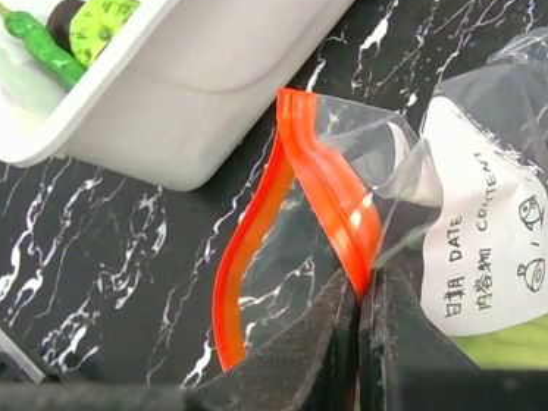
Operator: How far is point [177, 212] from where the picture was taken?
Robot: 529 millimetres
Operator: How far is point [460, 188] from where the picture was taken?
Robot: 150 millimetres
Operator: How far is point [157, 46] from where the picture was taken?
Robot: 397 millimetres
